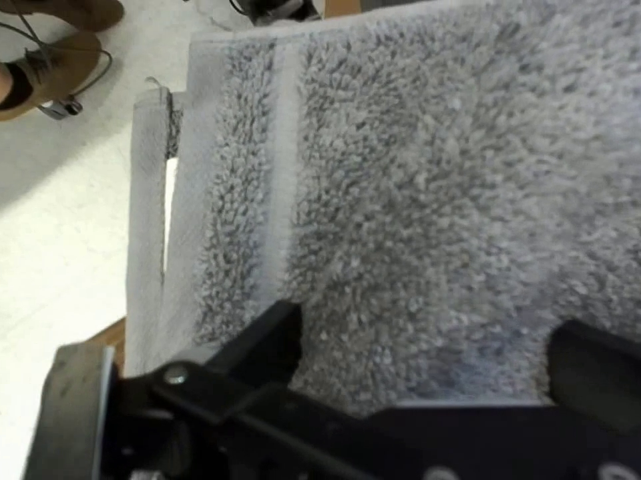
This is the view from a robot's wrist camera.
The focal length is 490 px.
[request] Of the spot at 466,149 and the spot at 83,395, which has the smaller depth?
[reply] the spot at 83,395
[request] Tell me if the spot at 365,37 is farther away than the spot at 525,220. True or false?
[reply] true
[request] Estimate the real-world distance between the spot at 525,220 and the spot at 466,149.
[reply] 1.0 in
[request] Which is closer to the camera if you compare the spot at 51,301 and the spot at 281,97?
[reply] the spot at 281,97
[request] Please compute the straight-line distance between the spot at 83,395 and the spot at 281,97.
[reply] 4.2 in
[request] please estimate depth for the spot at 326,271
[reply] 5.8 in
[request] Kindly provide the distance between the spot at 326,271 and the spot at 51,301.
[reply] 41.0 in
